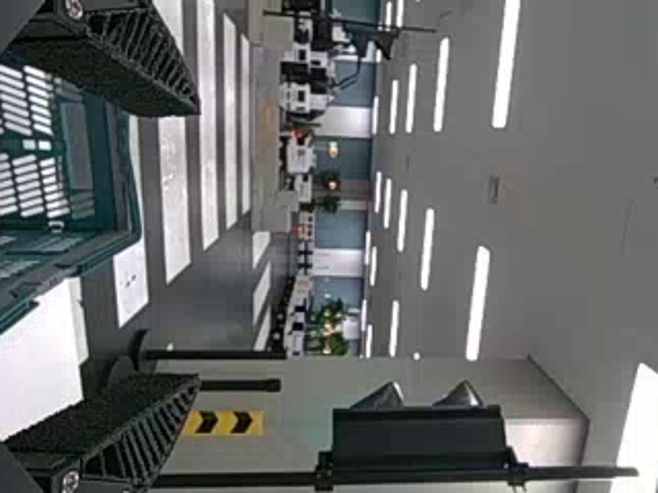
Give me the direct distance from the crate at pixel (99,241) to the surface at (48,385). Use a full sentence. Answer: A string stretched from the crate at pixel (99,241) to the surface at (48,385) would measure 0.30 metres.
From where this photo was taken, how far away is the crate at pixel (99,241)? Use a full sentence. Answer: The crate at pixel (99,241) appears at a camera distance of 0.46 metres.
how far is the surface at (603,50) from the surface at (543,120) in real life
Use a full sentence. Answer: The distance from the surface at (543,120) to the surface at (603,50) is 0.75 metres.
